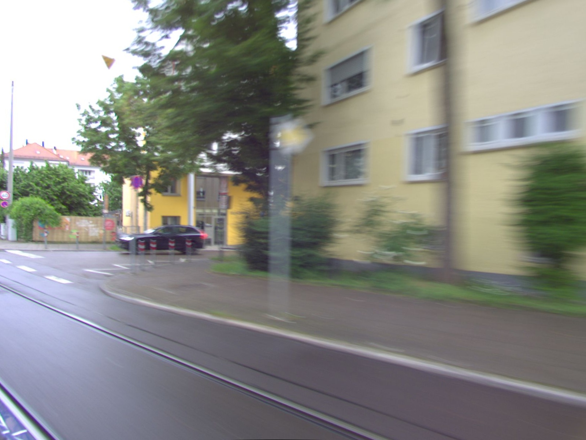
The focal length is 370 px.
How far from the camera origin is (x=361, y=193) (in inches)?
464

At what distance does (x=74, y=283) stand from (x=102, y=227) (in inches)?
476

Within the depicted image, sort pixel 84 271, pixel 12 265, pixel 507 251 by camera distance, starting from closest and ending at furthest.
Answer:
pixel 507 251, pixel 84 271, pixel 12 265

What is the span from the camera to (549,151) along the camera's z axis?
6.40m

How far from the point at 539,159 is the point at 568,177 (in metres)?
1.87

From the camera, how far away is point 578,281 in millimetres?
6231

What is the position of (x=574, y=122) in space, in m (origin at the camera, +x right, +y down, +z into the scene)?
(5.27, -1.78, 7.03)

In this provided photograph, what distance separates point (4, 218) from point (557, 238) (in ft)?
108

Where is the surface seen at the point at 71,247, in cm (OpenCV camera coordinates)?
(-1399, 168, 2256)

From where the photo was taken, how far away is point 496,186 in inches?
323

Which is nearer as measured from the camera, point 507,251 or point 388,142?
point 507,251

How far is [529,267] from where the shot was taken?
765 cm

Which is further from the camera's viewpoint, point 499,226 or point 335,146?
point 335,146

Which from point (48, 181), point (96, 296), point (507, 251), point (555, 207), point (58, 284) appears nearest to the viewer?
point (555, 207)

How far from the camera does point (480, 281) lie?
7.45m

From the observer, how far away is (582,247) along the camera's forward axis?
5.61 meters

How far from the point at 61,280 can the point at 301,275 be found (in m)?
7.22

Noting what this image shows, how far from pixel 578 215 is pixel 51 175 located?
107 ft

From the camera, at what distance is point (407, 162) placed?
33.6 ft

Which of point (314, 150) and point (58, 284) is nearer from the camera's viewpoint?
point (58, 284)

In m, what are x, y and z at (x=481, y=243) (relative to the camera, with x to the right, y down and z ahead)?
(4.24, 0.52, 8.41)

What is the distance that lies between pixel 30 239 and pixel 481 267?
24.9 metres

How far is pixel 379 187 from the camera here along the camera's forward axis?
11.1 m
